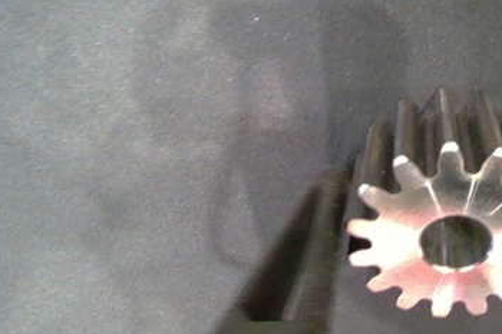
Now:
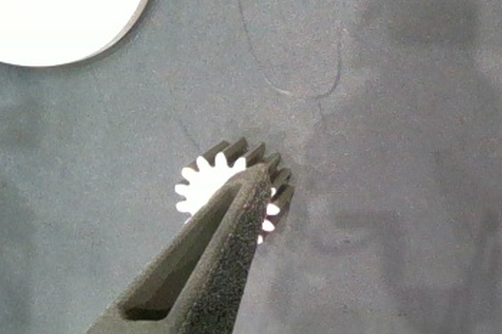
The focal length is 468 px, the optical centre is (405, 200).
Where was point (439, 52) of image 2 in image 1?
out of view
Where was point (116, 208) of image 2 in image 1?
[162, 149]
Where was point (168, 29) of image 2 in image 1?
out of view
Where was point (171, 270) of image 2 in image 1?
on the gripper
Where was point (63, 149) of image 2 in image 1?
[64, 1]
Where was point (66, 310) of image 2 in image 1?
[22, 281]
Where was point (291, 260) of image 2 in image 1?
hidden
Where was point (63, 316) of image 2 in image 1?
[15, 288]
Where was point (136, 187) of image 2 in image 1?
[217, 122]
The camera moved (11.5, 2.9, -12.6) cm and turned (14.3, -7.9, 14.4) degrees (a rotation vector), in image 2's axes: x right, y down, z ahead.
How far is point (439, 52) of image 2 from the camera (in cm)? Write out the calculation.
In image 1: out of view, so can't triangulate
Depth by eye ≈ 22.5 cm
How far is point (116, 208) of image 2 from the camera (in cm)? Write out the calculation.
In image 1: (162, 149)
Lens distortion: small
Without the rotation = (162, 149) rotated by (-14.3, 7.9, -14.4) degrees = (244, 317)
Disparity in x = 244 - 116 = 128 px
Pixels from centre = 244 - 405 = -161 px
Depth = (focal length × move right - pixels from centre × move ahead) / disparity = (468 × 11.5 - (-161) × (-12.6)) / 128 = (5382 - 2028.6) / 128 = 3353.4 / 128 = 26.2 cm
